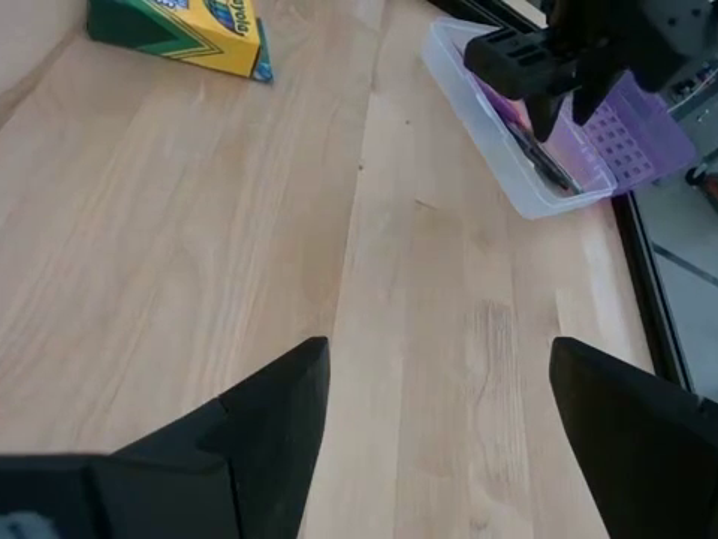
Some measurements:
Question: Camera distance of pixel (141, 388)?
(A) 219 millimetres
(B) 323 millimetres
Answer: A

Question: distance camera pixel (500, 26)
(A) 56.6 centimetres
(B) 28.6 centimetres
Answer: A

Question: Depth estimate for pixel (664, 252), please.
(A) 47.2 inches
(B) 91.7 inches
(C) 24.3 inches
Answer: B

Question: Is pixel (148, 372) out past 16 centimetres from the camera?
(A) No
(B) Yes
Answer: B

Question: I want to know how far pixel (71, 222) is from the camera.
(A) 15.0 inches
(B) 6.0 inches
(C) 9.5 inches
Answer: C

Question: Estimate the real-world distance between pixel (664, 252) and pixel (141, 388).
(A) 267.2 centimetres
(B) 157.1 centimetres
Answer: A

